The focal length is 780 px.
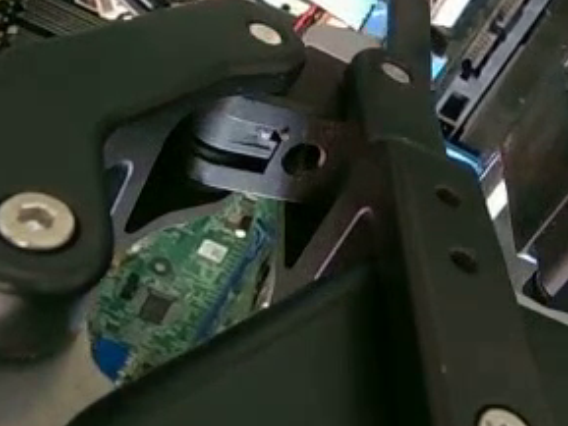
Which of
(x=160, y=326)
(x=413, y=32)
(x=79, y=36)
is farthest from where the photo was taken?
(x=160, y=326)

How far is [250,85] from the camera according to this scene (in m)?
0.104

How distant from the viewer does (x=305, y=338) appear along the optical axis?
76mm

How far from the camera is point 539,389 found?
7.0 centimetres

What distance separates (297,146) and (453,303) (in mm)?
44

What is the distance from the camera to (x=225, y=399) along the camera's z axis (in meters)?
0.068

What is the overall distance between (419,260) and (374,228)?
0.012m

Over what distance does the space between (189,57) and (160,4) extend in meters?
0.181

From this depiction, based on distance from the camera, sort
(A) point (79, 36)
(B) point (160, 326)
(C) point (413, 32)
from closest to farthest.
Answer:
(A) point (79, 36)
(C) point (413, 32)
(B) point (160, 326)

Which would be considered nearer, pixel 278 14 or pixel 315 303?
pixel 315 303

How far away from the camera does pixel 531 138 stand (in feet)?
0.485

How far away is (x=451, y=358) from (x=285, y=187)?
0.051m

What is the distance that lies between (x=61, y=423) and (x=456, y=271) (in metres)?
0.039

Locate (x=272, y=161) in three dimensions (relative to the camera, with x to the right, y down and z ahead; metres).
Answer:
(-0.001, -0.007, 0.113)

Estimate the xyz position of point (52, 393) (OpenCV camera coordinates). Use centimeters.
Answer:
(-1.9, 1.5, 7.3)

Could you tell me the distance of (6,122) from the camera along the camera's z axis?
0.080 meters

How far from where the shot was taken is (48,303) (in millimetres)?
69

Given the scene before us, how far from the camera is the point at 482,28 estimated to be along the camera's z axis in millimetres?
184

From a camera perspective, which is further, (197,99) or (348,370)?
(197,99)

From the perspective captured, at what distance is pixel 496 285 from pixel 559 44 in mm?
121

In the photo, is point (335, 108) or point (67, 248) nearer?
point (67, 248)

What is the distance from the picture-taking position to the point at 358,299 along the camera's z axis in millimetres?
82

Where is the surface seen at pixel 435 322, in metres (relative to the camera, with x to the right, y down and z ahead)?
(0.014, 0.010, 0.073)
